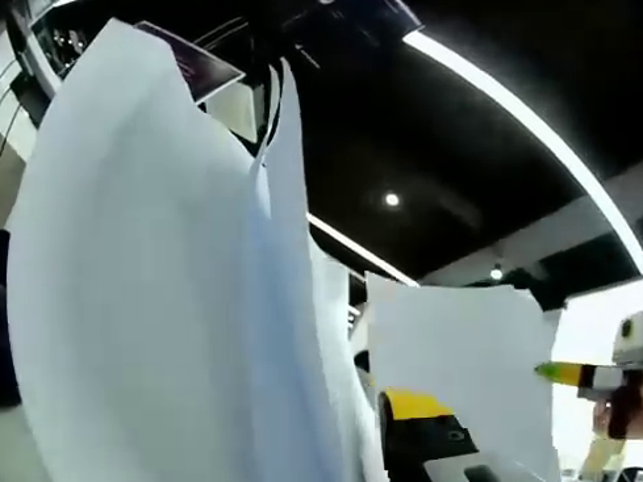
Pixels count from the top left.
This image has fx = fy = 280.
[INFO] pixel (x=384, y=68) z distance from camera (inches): 78
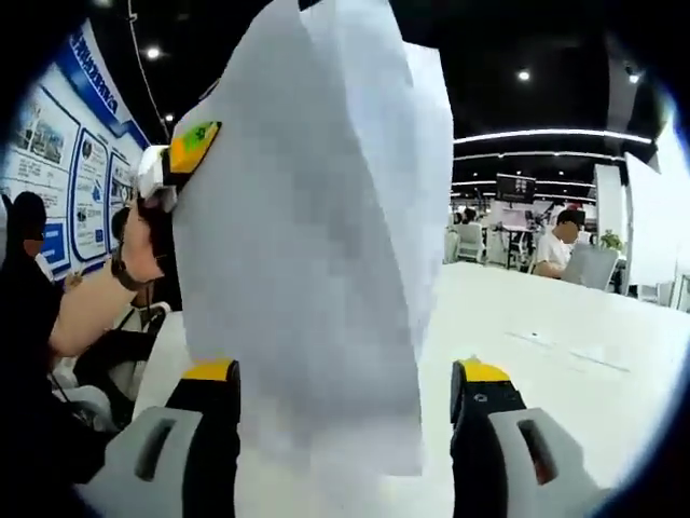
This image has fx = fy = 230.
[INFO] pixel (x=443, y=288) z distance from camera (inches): 25
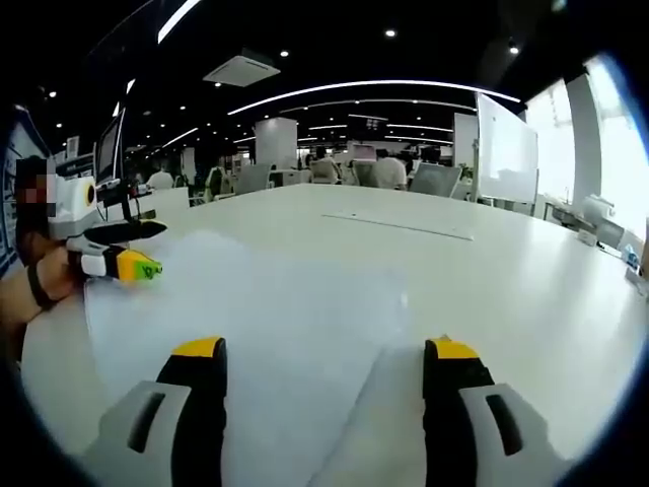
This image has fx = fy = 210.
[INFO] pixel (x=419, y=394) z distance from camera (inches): 3
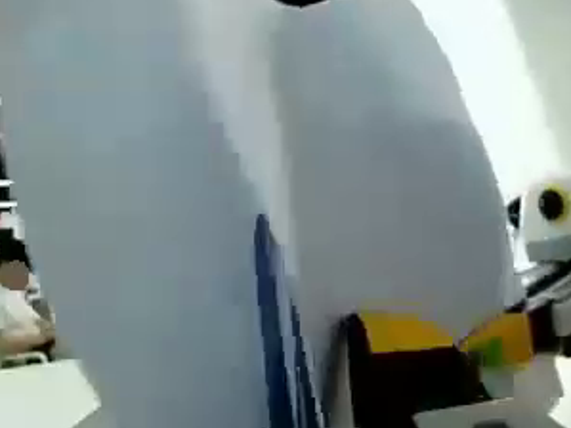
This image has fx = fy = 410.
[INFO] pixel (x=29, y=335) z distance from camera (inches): 64
